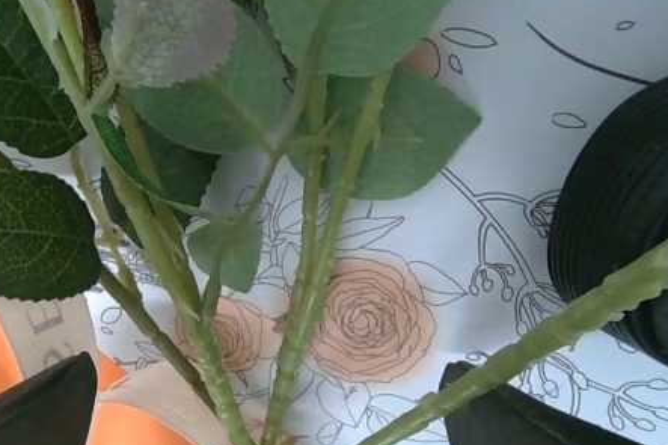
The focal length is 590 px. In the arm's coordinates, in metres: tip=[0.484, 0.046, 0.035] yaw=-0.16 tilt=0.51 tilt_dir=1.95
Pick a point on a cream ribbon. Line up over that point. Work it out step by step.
Cream ribbon: at (47, 334)
Where the gripper would land: (278, 348)
Error right in the image ≈ -0.067 m
Error up in the image ≈ -0.003 m
Image right, in the arm's axes = (cos(yaw), sin(yaw)) = (cos(-0.16), sin(-0.16)) = (0.987, -0.159)
Image up, in the arm's axes = (-sin(yaw), cos(yaw)) = (0.159, 0.987)
Move = error right × image right + error up × image up = -0.067 × (0.987, -0.159) + (-0.003) × (0.159, 0.987) = (-0.067, 0.008) m
New position = tip + move = (0.484, 0.046) + (-0.067, 0.008) = (0.417, 0.054) m
Distance to move = √((-0.067)² + 0.008²) = 0.067 m
Lined up already (within 0.02 m)? 0.067 ≥ 0.02, so no
